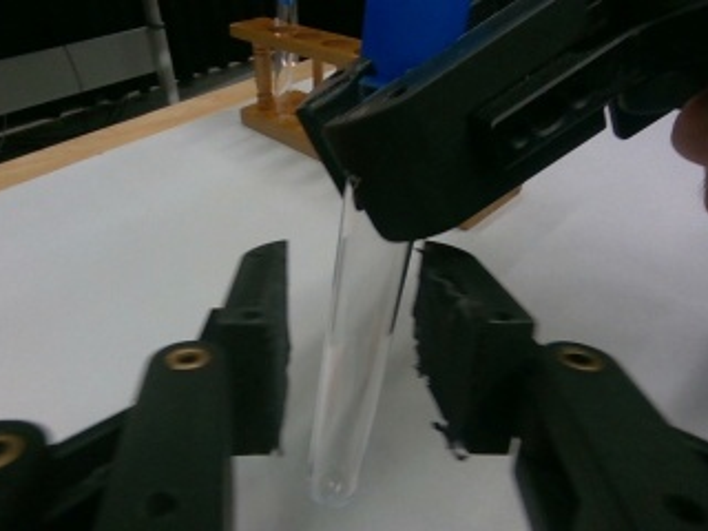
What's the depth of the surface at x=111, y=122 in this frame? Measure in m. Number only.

1.87

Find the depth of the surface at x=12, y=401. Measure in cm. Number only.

20

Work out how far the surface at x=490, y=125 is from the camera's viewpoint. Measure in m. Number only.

0.07

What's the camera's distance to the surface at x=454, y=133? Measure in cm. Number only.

7

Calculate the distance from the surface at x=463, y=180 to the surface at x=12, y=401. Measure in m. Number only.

0.23

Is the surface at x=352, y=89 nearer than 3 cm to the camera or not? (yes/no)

No.

